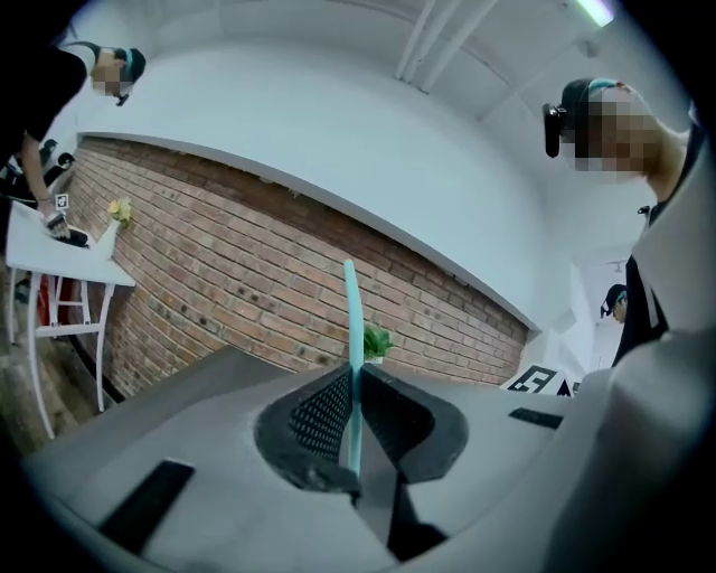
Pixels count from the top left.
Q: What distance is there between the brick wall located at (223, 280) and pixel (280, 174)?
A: ~48.3 cm
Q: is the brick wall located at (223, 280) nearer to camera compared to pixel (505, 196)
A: Yes
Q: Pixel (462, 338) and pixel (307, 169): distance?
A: ~113.0 cm
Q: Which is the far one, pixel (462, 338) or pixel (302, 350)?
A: Pixel (462, 338)
